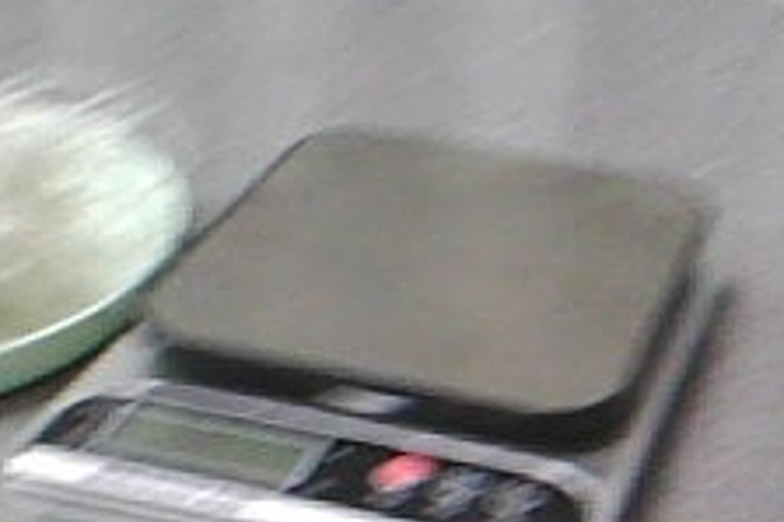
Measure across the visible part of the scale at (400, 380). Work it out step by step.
True span ≈ 14.1 cm
Edges: (145, 310), (665, 421)
Span in pixels = √((665 − 145)² + (421 − 310)²) = 532 px
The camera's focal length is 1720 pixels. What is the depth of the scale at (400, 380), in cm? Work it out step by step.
Distance from the camera = focal length × true span ÷ span in pixels = 1720 × 14.1 ÷ 532 = 45.6 cm
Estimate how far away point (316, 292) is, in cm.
47.0
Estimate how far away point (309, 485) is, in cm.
41.7
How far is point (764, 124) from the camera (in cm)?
67.9
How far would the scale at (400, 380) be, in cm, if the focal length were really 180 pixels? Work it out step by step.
Distance from the camera = focal length × true span ÷ span in pixels = 180 × 14.1 ÷ 532 = 4.8 cm
